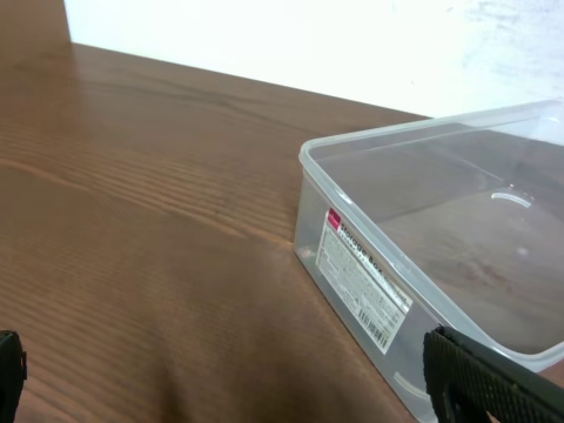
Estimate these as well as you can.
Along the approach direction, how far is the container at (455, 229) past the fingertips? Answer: Around 25.5 cm forward.
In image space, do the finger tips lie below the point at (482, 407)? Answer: No.
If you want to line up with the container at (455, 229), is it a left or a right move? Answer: Right, judging by the image.
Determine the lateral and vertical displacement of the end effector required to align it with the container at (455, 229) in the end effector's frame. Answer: It's 21.0 cm right and 10.6 cm down in the gripper's frame.
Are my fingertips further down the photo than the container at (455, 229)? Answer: Yes.
